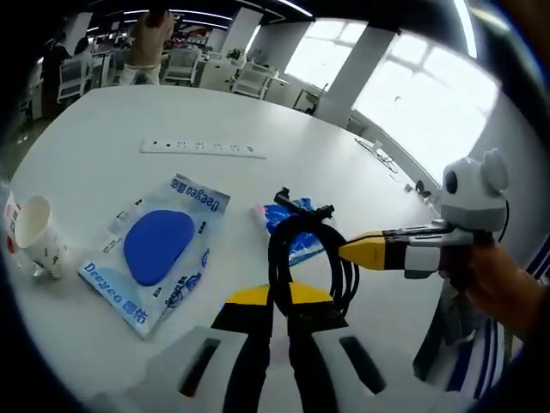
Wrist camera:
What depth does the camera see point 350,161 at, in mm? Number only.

719

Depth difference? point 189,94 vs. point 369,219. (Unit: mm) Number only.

140

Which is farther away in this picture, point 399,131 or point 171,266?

point 399,131

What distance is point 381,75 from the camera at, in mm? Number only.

1811

